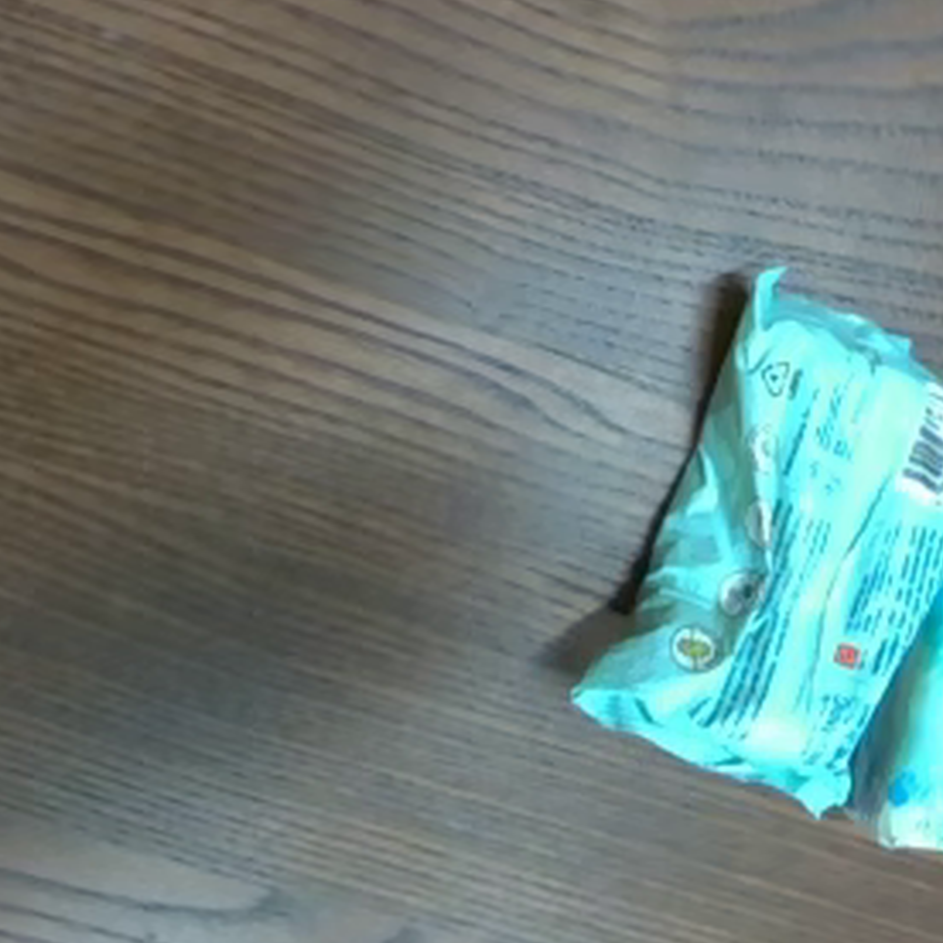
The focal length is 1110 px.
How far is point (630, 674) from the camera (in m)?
0.27
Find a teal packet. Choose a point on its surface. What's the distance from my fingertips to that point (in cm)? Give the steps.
Where the fingertips would meet: at (465, 902), depth: about 9.5 cm
Teal packet: at (831, 486), depth: about 27.4 cm
Ahead = object depth - fingertip depth = 27.4 - 9.5 = 17.9 cm
Right of the fingertips: about 8.8 cm
Down from the fingertips: about -3.9 cm
Straight-line distance = sqrt(ahead^2 + right^2 + down^2) = sqrt(17.9^2 + 8.8^2 + (-3.9)^2) = 20.3 cm
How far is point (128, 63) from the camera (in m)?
0.27
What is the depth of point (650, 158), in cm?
28.6
